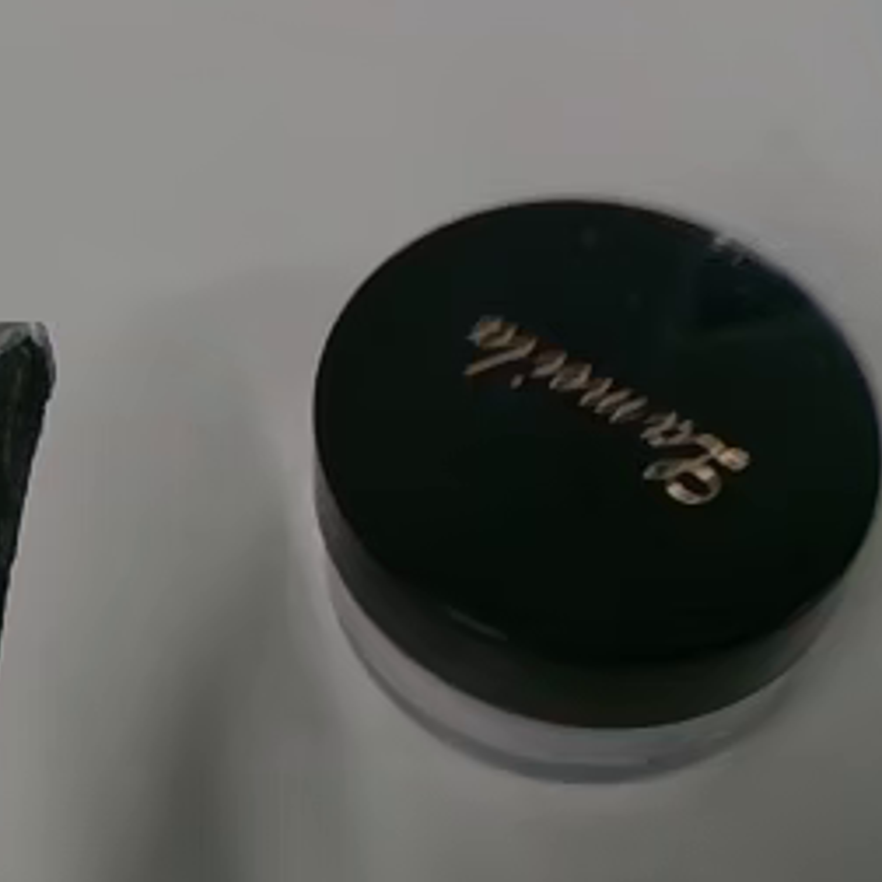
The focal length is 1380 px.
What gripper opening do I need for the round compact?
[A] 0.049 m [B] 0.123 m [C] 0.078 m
[A] 0.049 m

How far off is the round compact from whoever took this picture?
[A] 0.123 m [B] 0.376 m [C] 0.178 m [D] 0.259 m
[A] 0.123 m

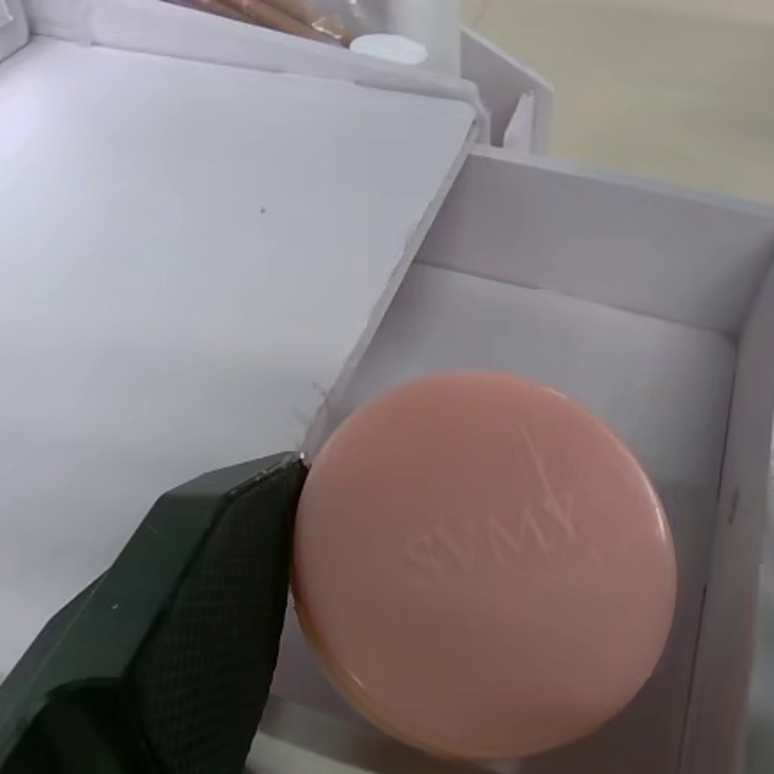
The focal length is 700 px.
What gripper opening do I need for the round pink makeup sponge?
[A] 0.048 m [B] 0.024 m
[A] 0.048 m

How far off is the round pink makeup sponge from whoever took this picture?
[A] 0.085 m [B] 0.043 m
[A] 0.085 m

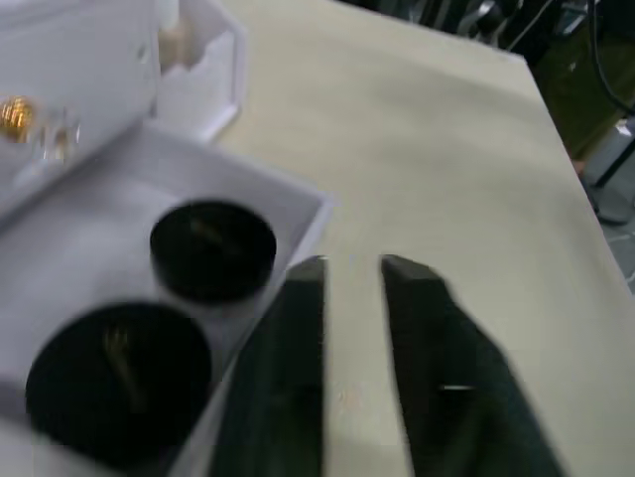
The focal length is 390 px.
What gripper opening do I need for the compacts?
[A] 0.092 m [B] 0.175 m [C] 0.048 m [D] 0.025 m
[C] 0.048 m

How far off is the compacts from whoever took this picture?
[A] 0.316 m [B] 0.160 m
[B] 0.160 m

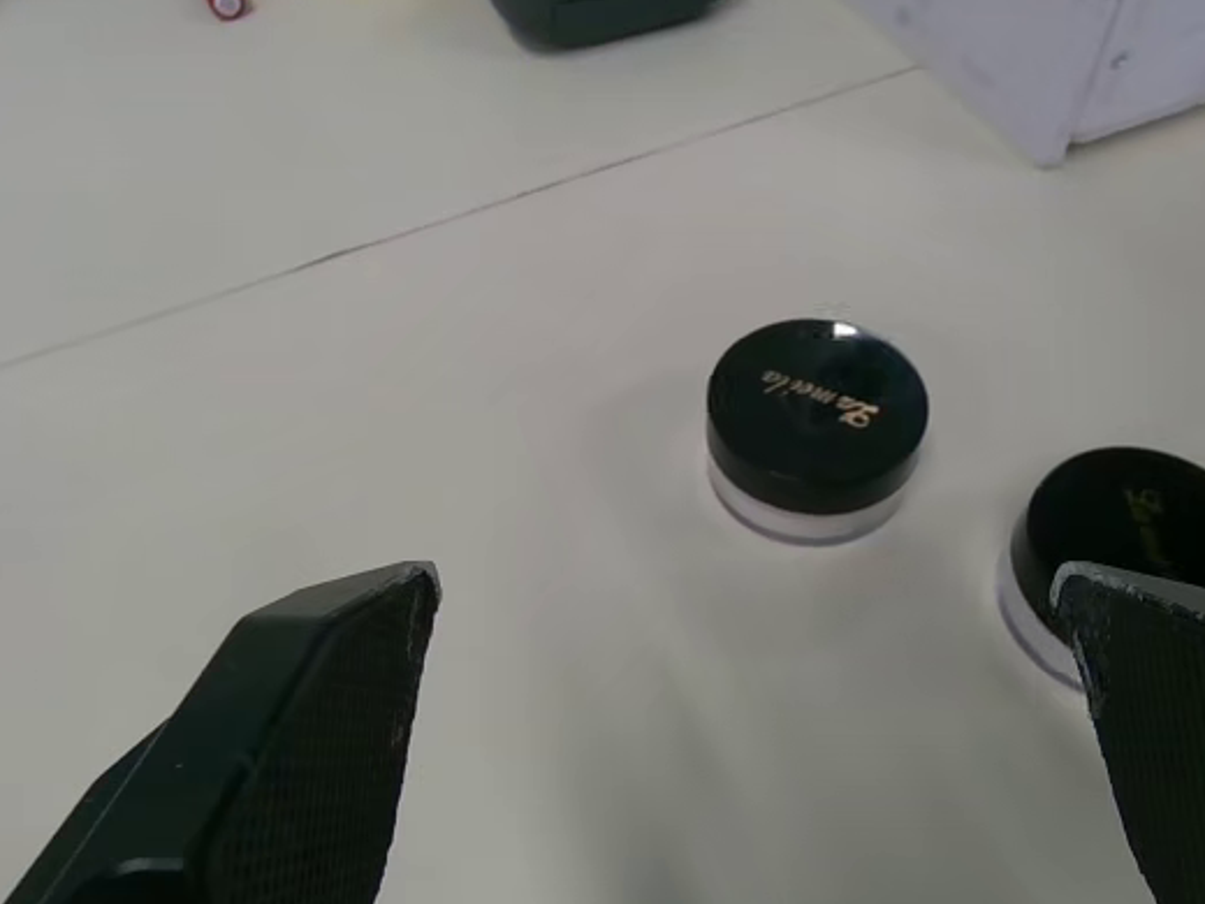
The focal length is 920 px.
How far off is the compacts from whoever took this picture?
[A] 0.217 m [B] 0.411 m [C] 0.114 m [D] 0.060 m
[A] 0.217 m

